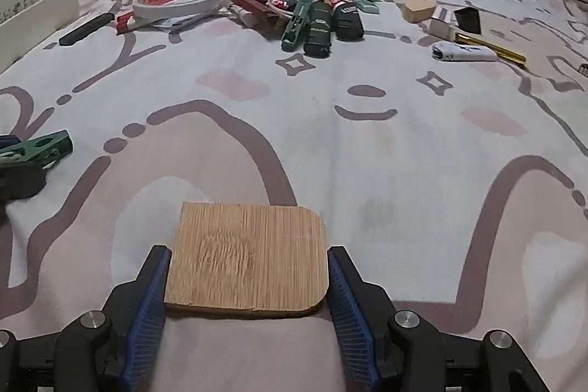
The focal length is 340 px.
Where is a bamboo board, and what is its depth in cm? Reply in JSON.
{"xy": [244, 261], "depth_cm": 11.1}
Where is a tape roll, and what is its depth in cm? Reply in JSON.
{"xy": [178, 1], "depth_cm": 30.9}
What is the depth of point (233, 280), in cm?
10.6
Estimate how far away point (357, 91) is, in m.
0.20
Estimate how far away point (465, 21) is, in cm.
30.1
